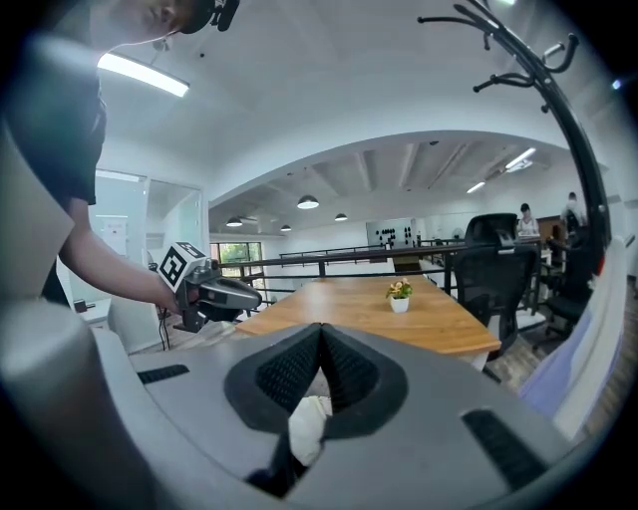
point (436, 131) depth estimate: 41.0 inches
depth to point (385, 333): 18.6 inches
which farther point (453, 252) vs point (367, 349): Point (453, 252)
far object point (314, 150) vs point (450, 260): Point (314, 150)
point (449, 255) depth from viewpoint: 45.7 inches
